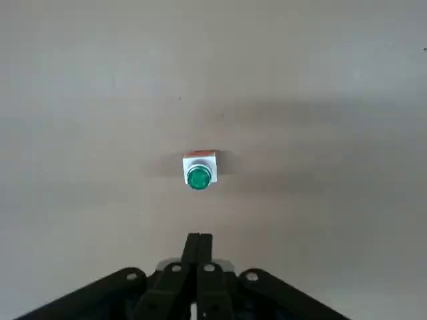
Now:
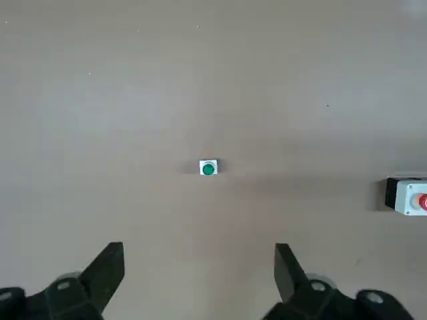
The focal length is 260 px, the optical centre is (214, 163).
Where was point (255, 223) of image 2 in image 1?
[282, 258]
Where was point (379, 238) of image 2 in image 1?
out of view
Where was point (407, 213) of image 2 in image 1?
out of view
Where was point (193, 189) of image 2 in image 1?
[174, 205]
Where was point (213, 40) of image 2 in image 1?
out of view
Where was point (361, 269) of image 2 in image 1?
out of view
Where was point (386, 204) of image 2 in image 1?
out of view
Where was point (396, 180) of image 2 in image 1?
out of view
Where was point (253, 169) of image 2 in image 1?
[281, 169]
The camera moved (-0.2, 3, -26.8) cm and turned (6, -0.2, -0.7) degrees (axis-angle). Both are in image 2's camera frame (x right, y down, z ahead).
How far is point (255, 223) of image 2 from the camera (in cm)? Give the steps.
Match in image 1: (282, 258)
Lens distortion: small
Corrected for the turn = (282, 258) rotated by (-6, 0.2, 0.7) degrees = (285, 291)
Disparity in y = 291 − 223 = 68 px
Pixels from centre = 291 − 163 = 128 px
Depth = (focal length × move down − pixels from centre × move ahead) ÷ disparity = (260 × 3 − 128 × (-26.8)) ÷ 68 = (780 − (-3430.4)) ÷ 68 = 4210.4 ÷ 68 = 61.9 cm
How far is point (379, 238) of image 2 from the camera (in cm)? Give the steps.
Match in image 1: out of view, so can't triangulate
Depth by eye ≈ 62.3 cm
